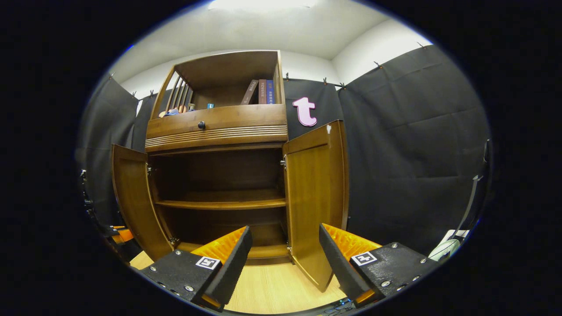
What's the z-distance of pixel x=180, y=212 from the camera (millimetres)? Digits only. Answer: 583
What's the z-distance of pixel x=315, y=213 from the camera (millimetres)? Digits only. Answer: 289
What's the z-distance of pixel x=383, y=231 from the camera (millimetres)? Digits only. Answer: 768
What's the z-distance of pixel x=197, y=105 from the camera (millimetres)? Digits only. Answer: 786
What's the z-distance of pixel x=237, y=165 from the camera (millimetres)? Digits only. Answer: 833
What's the z-distance of pixel x=304, y=218 from the camera (millimetres)? Digits only. Answer: 352
What depth does the camera see pixel x=363, y=243 at (millimetres)? Digits only. Answer: 84
Measure how far pixel x=363, y=243 and pixel x=237, y=165 are from each other. I need it in millimetres. Digits only. Answer: 824
